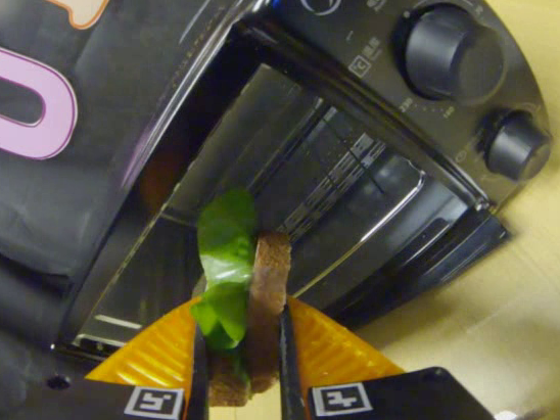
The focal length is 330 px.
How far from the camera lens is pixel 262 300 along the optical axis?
0.407ft

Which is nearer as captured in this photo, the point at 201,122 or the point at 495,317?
the point at 201,122

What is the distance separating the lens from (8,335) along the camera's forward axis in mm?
596

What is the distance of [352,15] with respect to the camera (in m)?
0.08

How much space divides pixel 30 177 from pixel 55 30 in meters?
0.39

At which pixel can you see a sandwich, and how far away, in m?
(253, 296), 0.125 m

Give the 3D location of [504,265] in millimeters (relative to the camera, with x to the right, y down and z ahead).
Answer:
(147, 47, 182)

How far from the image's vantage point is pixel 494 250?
192 mm

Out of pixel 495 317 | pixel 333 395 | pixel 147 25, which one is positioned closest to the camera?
pixel 333 395

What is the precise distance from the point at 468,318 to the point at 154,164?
215mm

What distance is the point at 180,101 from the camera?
9.0 cm

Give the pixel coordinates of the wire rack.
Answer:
[330,174]

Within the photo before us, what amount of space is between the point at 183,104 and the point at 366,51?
57 mm

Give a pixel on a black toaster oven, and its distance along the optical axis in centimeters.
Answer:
(361,41), 8.3 centimeters

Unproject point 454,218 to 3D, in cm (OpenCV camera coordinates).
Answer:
(10.6, 0.9, 18.6)

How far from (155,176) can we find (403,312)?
0.21m

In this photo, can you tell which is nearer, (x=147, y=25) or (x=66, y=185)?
(x=147, y=25)

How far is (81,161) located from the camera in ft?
2.01

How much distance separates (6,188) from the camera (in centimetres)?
59.8

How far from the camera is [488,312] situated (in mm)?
178
